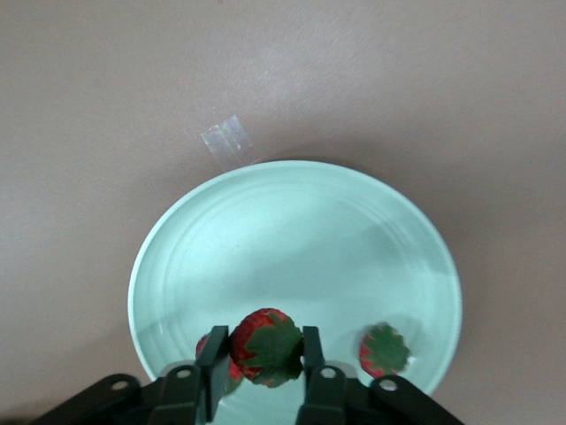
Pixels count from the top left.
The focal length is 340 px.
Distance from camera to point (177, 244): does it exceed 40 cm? no
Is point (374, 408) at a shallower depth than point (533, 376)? yes
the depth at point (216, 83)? 19.4 cm
